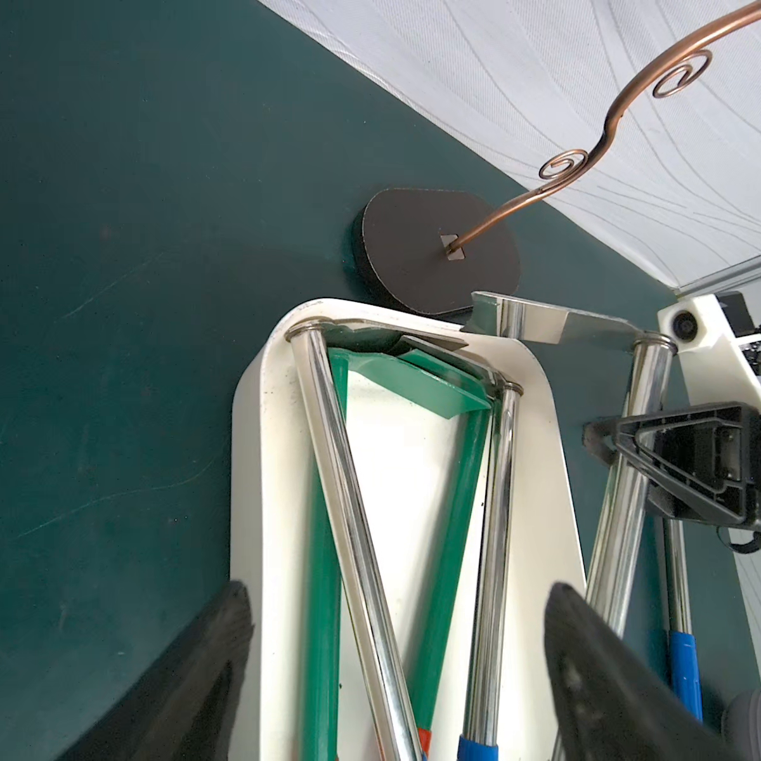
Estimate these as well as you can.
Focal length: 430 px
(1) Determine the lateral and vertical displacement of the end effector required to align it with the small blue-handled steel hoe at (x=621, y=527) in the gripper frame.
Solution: Move 125mm to the right and 93mm down.
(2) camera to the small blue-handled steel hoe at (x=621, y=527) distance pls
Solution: Roughly 237mm from the viewpoint.
